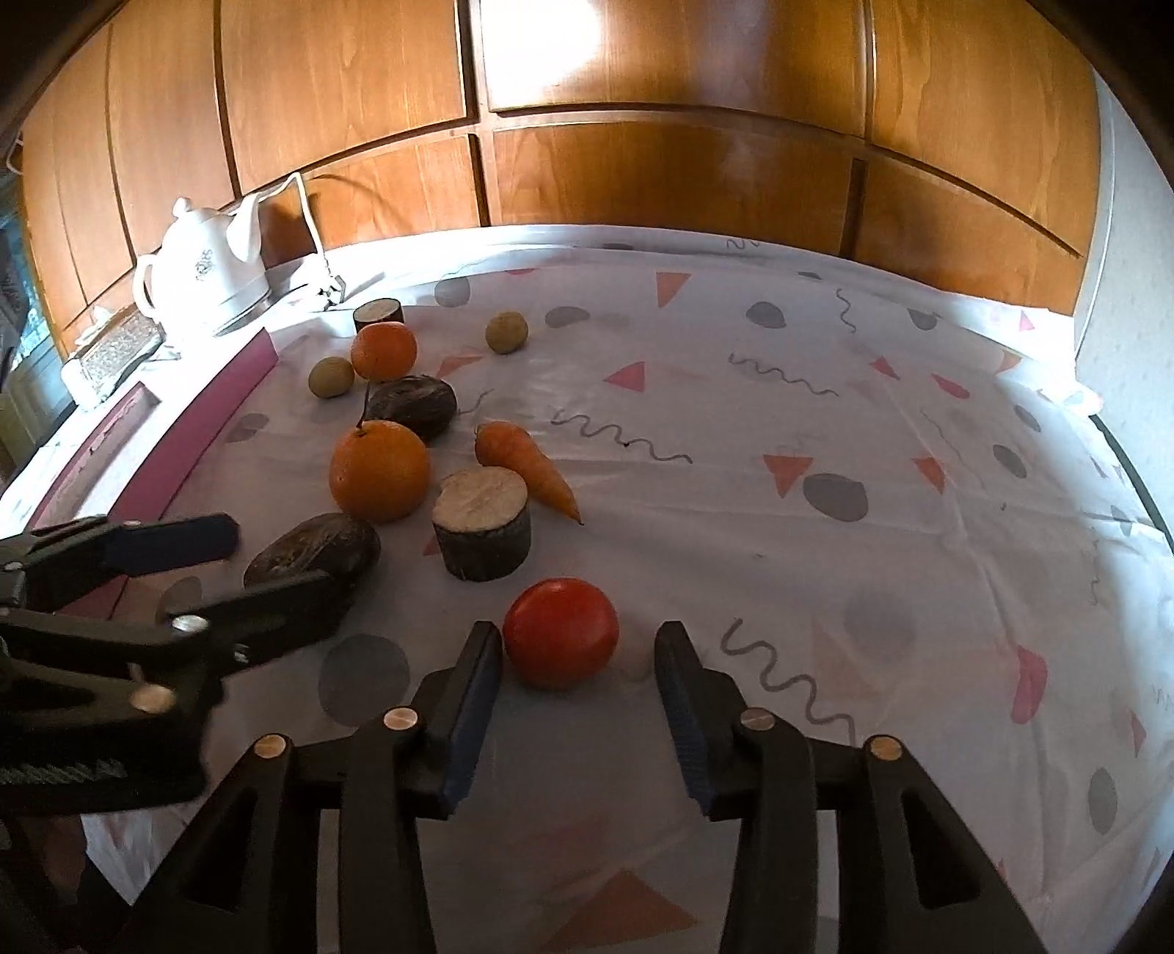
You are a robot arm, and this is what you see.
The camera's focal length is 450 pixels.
[request] How wide does the red tomato measure?
[reply] Approx. 3.0cm
[request] checking depth order, the red tomato or the patterned cloth nearer the camera?
[reply] The red tomato
